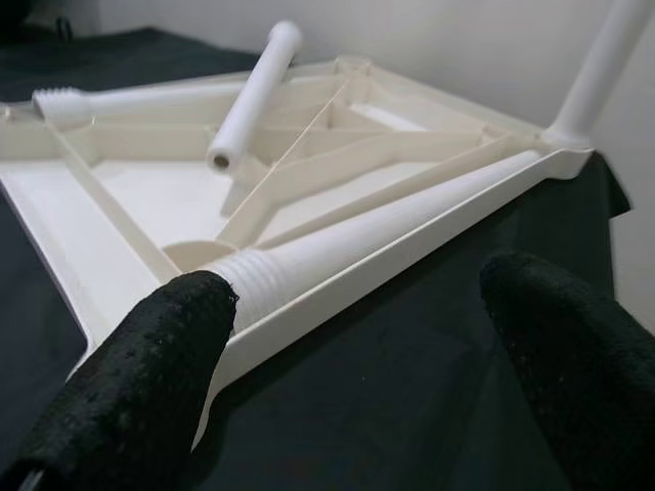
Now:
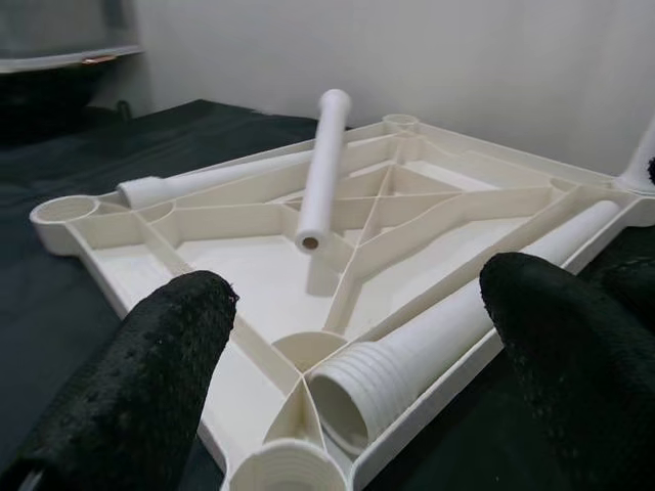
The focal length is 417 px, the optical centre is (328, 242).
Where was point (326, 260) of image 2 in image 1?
[244, 184]
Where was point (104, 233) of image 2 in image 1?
[13, 144]
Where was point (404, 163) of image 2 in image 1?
[350, 104]
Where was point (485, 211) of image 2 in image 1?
[415, 152]
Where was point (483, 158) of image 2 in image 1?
[425, 103]
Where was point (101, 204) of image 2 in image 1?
[12, 113]
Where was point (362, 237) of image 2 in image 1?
[280, 163]
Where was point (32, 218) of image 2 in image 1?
out of view
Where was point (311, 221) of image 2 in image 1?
[224, 140]
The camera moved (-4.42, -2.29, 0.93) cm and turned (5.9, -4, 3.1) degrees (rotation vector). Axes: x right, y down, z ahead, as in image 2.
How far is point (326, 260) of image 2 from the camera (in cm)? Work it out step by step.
Same point in image 1: (244, 184)
Lens distortion: small
With the camera's turn undone = (244, 184) rotated by (-5.9, 4, -3.1) degrees = (273, 231)
Shift in x = 273 - 326 = -53 px
Pixels from centre = 273 - 328 = -55 px
Depth = (focal length · move right - pixels from centre · move ahead) / shift = (417 · (-4.42) - (-55) · 0.93) / (-53) = (-1843.14 - (-51.15)) / (-53) = -1791.99 / (-53) = 33.8 cm
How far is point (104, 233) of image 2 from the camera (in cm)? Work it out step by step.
Same point in image 1: (13, 144)
Lens distortion: small
With the camera's turn undone = (13, 144) rotated by (-5.9, 4, -3.1) degrees = (58, 207)
Shift in x = 58 - 104 = -46 px
Pixels from centre = 58 - 328 = -270 px
Depth = (focal length · move right - pixels from centre · move ahead) / shift = (417 · (-4.42) - (-270) · 0.93) / (-46) = (-1843.14 - (-251.1)) / (-46) = -1592.04 / (-46) = 34.6 cm
